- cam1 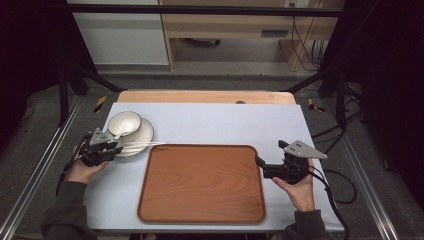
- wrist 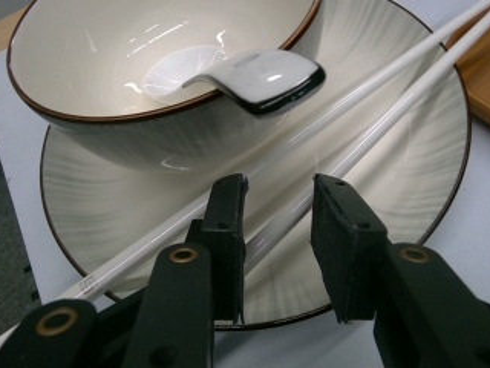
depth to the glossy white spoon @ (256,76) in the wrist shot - 6.9 cm
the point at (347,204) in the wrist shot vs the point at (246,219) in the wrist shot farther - The point at (246,219) in the wrist shot
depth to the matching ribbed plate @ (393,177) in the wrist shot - 13.6 cm
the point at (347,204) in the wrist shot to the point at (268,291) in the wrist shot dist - 5.1 cm
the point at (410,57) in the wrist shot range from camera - 14.6 cm
